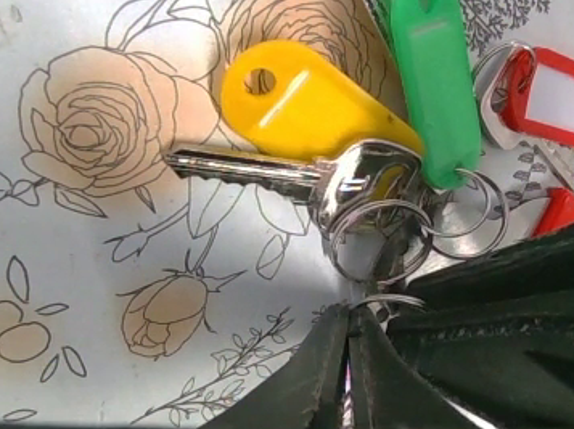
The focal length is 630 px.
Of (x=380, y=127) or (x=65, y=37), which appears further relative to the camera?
(x=380, y=127)

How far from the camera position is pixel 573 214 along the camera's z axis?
17.6cm

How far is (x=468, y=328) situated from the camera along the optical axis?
119mm

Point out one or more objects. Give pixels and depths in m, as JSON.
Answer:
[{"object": "yellow tag", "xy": [303, 106], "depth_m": 0.120}, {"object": "red tag", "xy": [557, 98], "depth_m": 0.161}, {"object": "green tag", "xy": [434, 58], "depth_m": 0.133}]

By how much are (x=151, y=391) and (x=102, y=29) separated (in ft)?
0.234

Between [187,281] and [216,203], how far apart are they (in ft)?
0.056

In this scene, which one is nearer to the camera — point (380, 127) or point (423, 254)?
point (380, 127)

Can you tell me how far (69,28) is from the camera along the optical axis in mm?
107

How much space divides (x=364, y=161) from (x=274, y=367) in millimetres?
52

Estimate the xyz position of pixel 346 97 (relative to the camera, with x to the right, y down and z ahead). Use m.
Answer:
(0.012, -0.023, 0.121)

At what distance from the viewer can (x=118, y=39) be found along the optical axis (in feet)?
0.363

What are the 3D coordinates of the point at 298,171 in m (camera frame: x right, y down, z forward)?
(0.003, -0.009, 0.127)

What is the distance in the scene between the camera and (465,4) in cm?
14.2

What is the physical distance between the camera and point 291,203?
0.444 feet

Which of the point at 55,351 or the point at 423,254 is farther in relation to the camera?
the point at 423,254

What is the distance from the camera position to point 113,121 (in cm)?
11.4

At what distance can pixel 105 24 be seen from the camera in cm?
10.9
